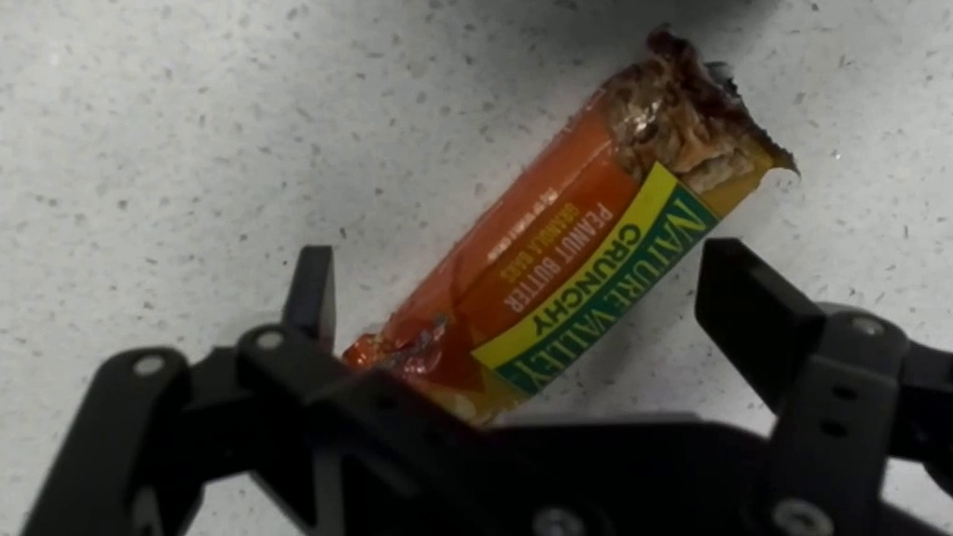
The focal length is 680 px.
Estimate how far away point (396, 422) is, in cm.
8.6
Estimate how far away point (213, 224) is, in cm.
18.2
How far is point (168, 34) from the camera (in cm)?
16.5
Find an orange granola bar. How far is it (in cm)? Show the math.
Pixel: (532, 247)
Edges: (508, 187), (631, 306)
Apparent span = sqrt((631 - 508)**2 + (306 - 187)**2) = 171 px
Actual span ~ 4.4 cm
Distance = focal length * actual span / apparent span = 680 * 4.4 / 171 = 17.5 cm
